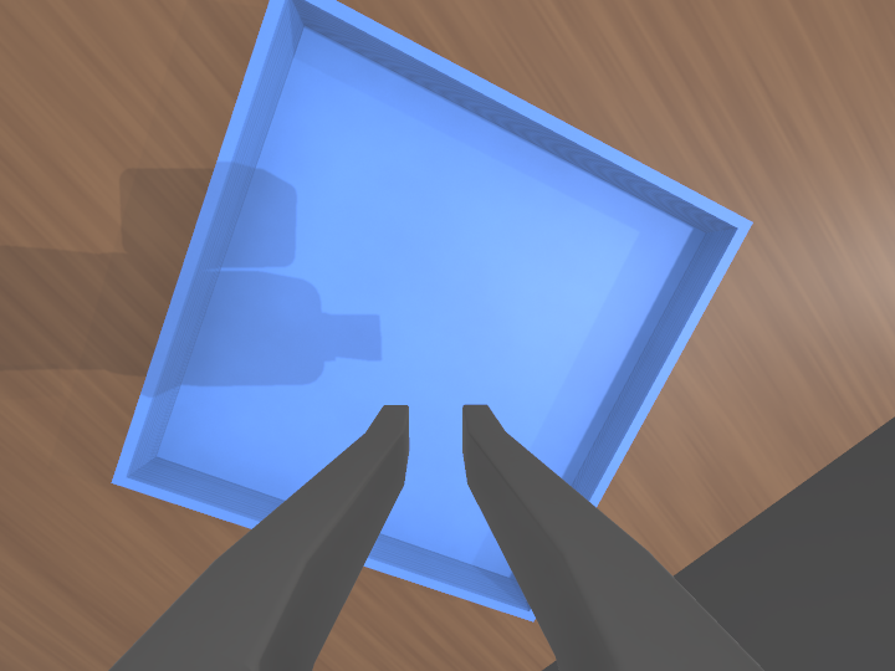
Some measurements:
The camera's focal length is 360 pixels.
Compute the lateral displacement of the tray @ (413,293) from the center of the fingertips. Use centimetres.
left 1.3 cm
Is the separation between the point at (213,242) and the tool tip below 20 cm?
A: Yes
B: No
A
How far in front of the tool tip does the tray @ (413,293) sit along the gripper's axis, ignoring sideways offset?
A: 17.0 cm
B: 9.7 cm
B
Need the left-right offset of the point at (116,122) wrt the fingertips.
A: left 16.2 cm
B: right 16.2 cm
A
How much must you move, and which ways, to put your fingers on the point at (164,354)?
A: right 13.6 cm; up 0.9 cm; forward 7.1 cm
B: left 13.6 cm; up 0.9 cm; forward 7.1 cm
B
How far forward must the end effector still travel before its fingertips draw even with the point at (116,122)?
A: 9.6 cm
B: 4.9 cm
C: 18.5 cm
A
